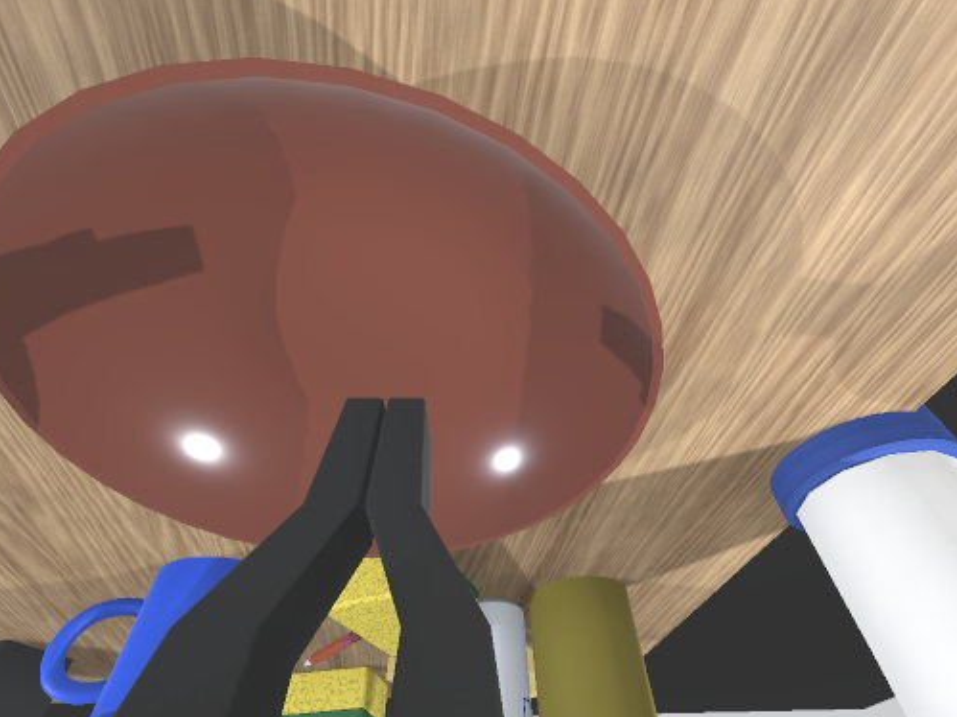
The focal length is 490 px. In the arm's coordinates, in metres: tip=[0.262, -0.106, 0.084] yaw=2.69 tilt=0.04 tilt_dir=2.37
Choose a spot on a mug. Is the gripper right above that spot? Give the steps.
Mug: pixel (593, 694)
Spot straight below the gripper: (415, 254)
Error right in the picture ≈ 0.085 m
Error up in the picture ≈ -0.267 m
Picture right, in the arm's axes = (cos(yaw), sin(yaw)) = (cos(2.69), sin(2.69)) = (-0.900, 0.436)
Picture up, in the arm's axes = (-sin(yaw), cos(yaw)) = (-0.436, -0.900)
Move = error right × picture right + error up × picture up = 0.085 × (-0.900, 0.436) + (-0.267) × (-0.436, -0.900) = (0.040, 0.277) m
New position = tip + move = (0.262, -0.106) + (0.040, 0.277) = (0.302, 0.171) m
Length of the move = √(0.040² + 0.277²) = 0.280 m
Lined up (within 0.02 m)? 0.280 ≥ 0.02, so no
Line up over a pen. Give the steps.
Pen: pixel (332, 648)
Spot straight below the gripper: (415, 254)
Error right in the picture ≈ -0.104 m
Error up in the picture ≈ -0.363 m
Picture right, in the arm's axes = (cos(yaw), sin(yaw)) = (cos(2.69), sin(2.69)) = (-0.900, 0.436)
Picture up, in the arm's axes = (-sin(yaw), cos(yaw)) = (-0.436, -0.900)
Move = error right × picture right + error up × picture up = -0.104 × (-0.900, 0.436) + (-0.363) × (-0.436, -0.900) = (0.252, 0.281) m
New position = tip + move = (0.262, -0.106) + (0.252, 0.281) = (0.514, 0.175) m
Length of the move = √(0.252² + 0.281²) = 0.377 m
Lined up before the move (within 0.02 m)? 0.377 ≥ 0.02, so no
